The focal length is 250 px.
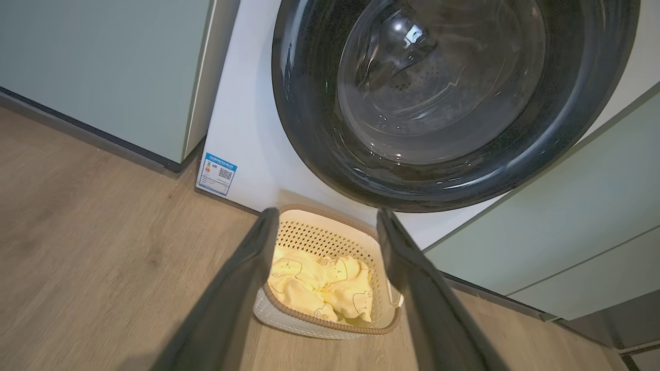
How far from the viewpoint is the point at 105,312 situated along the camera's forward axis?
1.346ft

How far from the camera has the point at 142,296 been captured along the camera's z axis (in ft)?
1.478

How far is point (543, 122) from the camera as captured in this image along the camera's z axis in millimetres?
387

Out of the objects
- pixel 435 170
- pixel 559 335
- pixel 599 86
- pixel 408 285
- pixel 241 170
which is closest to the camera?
pixel 408 285

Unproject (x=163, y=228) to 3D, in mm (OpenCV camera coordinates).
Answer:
(-363, 104, 547)

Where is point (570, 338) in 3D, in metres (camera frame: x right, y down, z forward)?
(1.042, 0.683, 1.041)

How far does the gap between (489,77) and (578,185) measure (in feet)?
1.080

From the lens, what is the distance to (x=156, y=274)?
48.3cm

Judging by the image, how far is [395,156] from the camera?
1.572ft

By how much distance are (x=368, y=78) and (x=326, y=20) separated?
0.383 ft

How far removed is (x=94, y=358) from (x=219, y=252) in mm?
258

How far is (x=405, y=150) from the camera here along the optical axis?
479 mm

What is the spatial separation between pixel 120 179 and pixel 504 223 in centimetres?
90.4

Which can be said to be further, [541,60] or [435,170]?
[435,170]

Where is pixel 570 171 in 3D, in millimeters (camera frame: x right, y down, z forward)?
(466, -19, 476)

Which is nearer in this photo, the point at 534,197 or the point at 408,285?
the point at 408,285

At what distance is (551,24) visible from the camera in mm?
314

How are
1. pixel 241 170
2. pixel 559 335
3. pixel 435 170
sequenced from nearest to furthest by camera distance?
pixel 435 170 < pixel 241 170 < pixel 559 335

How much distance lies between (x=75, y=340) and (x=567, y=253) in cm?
108.2

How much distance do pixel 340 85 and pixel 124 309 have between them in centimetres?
53.4

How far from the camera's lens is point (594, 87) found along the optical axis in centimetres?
33.4

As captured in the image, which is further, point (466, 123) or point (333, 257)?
point (333, 257)

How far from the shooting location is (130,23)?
0.367 m
